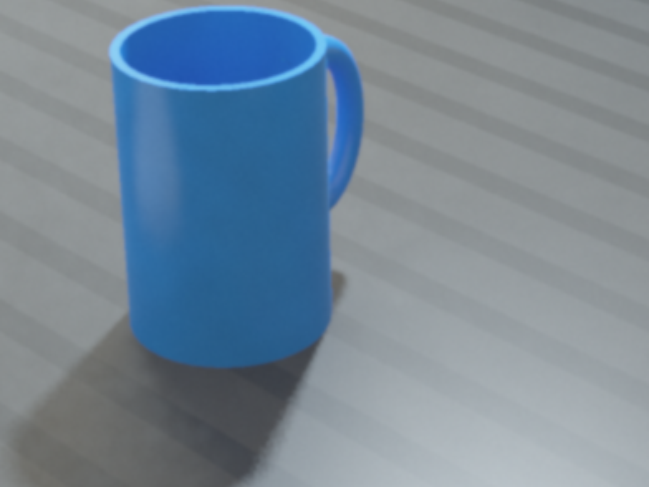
How much distance separates the camera from the mug at [230, 179]? Reply in plain English.
Answer: The camera is 66.2 centimeters from the mug at [230, 179].
which is nearer, the point at [297, 188] or the point at [350, 219]
Reply in plain English.
Answer: I'd say the point at [297, 188].
I need to know which of the point at [414, 80] and the point at [229, 323] is farther from the camera. Reply in plain English.
Answer: Looks like the point at [414, 80].
Which one is closer up, the point at [121, 52] or the point at [91, 47]? Reply in plain English.
Answer: The closer one is the point at [121, 52].
